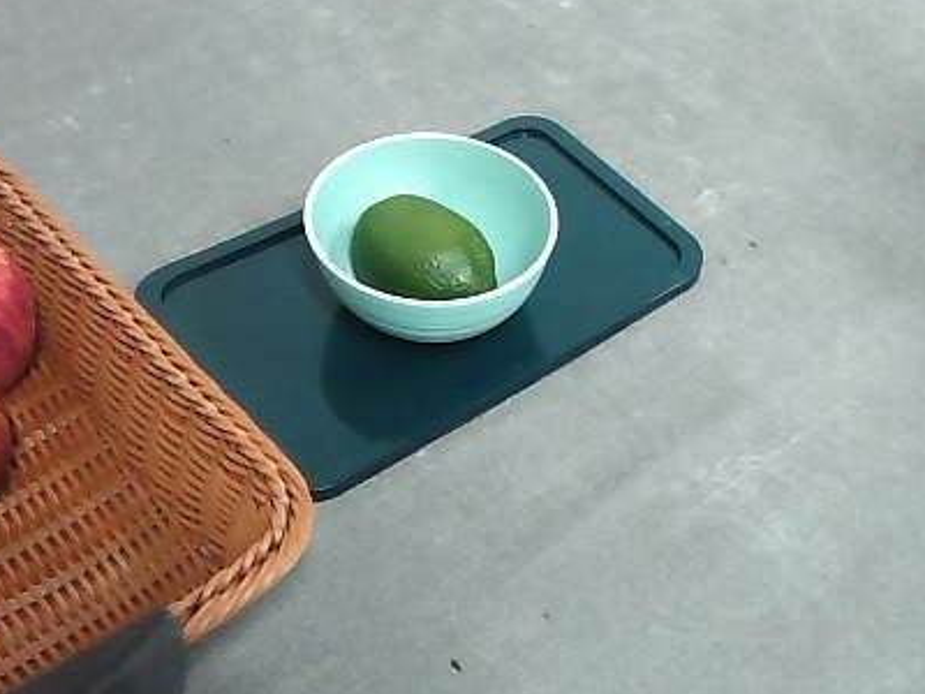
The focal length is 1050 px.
The actual distance between the woven brown wicker basket at [54, 496] and the round teal ceramic bowl at [431, 318] is close to 174mm.
Measured across, the round teal ceramic bowl at [431, 318] comes to 118mm.
Of the woven brown wicker basket at [54, 496] and the dark rectangular tray at [607, 267], the more remote from the camera is the dark rectangular tray.
